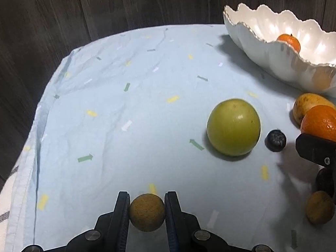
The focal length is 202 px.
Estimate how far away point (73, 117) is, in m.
0.218
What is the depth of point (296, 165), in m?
0.149
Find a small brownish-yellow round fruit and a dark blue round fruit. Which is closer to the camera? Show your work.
Small brownish-yellow round fruit: pixel (147, 212), depth ≈ 10.5 cm
Dark blue round fruit: pixel (276, 140), depth ≈ 16.0 cm
Comparison: 10.5 < 16.0
Closer to the camera: small brownish-yellow round fruit
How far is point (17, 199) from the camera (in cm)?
15.6
